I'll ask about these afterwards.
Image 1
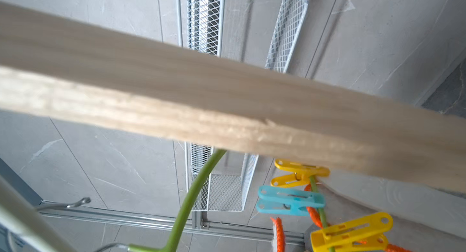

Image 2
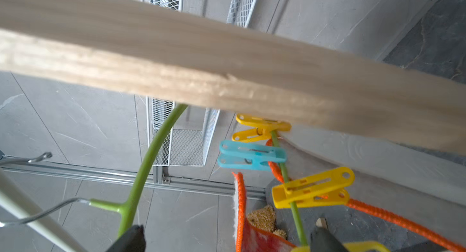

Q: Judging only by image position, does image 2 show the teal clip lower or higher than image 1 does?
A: higher
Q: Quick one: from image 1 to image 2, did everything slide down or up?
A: up
